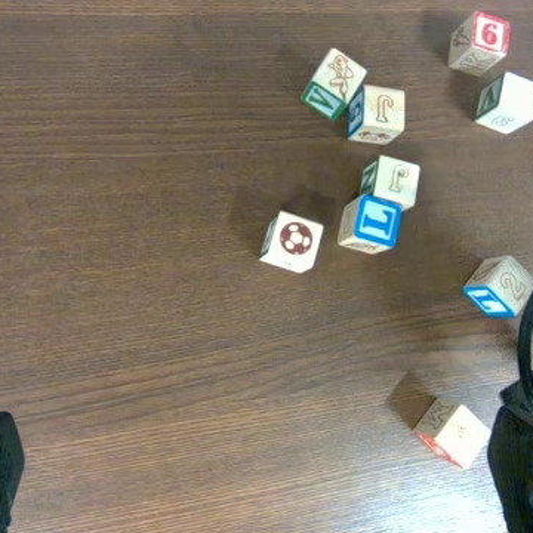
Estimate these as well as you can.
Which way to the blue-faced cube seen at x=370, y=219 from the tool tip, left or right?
right
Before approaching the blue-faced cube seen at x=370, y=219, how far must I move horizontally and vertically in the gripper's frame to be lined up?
0.07 m right / 0.04 m down
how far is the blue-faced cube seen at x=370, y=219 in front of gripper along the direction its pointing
0.23 m
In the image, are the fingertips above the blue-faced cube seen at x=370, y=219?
no
